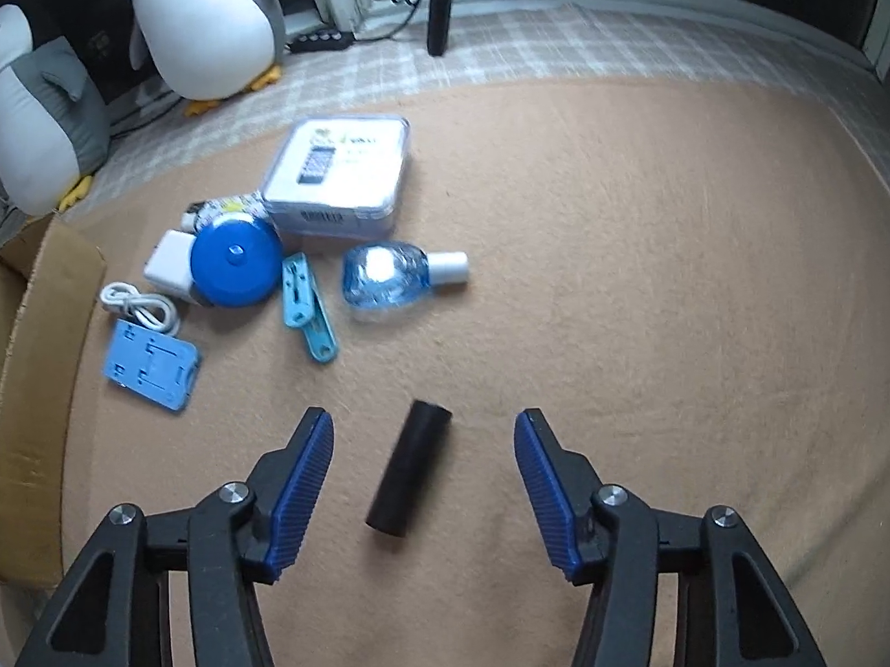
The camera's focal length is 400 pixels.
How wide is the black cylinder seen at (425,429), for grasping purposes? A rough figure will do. ~15 mm
